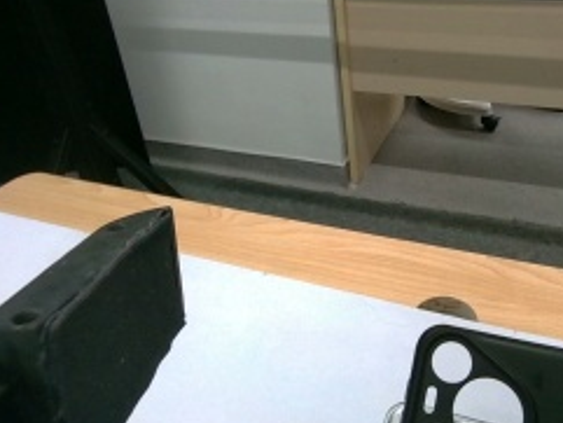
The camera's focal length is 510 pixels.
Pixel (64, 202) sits 0.61 m from the camera.
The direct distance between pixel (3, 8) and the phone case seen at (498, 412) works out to 1.63 m.
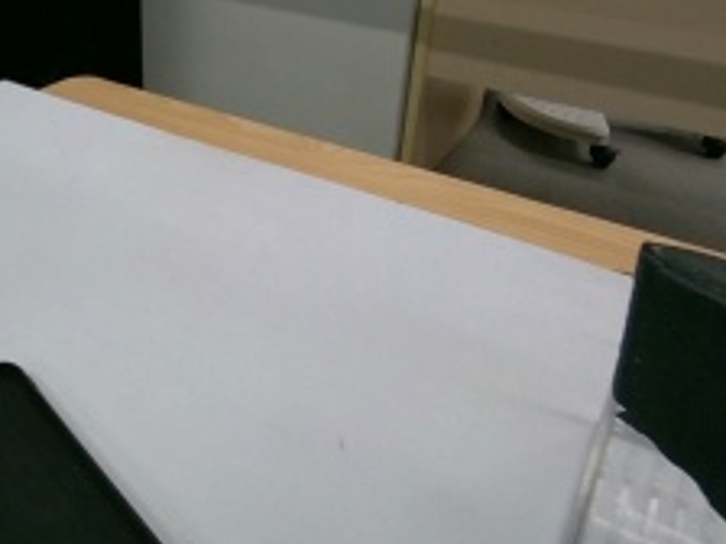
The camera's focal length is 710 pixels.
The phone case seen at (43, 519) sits 0.26 m from the camera.
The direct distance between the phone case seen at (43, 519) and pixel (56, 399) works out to 0.07 m.
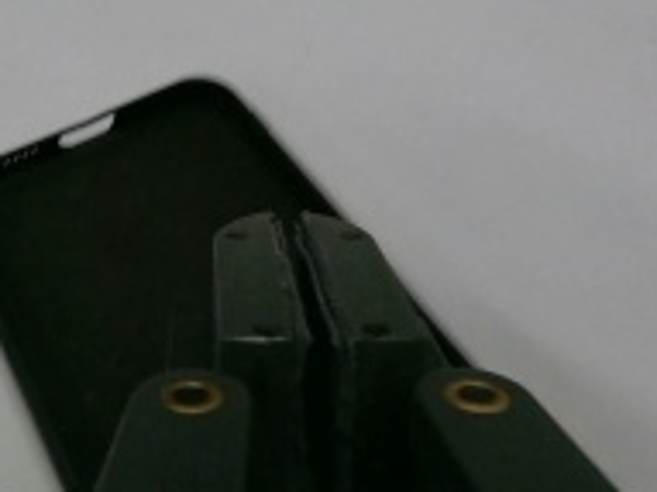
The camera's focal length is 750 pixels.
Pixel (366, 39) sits 0.23 m from the camera.
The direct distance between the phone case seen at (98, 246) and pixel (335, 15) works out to 0.11 m.
